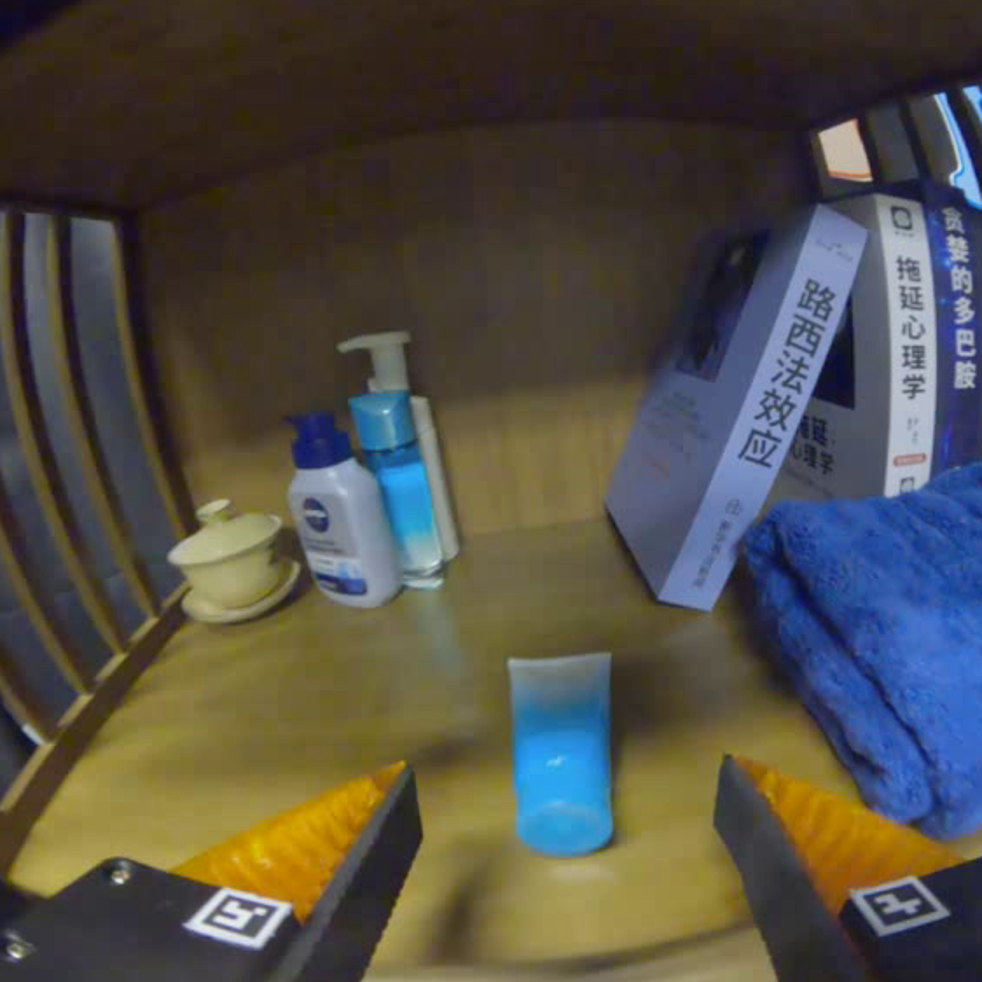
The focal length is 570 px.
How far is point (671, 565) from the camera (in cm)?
29.3
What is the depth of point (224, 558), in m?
0.309
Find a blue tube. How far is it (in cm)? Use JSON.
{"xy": [563, 750], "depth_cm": 18.1}
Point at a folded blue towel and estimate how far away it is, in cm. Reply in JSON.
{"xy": [968, 638], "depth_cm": 15.7}
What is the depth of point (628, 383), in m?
0.400
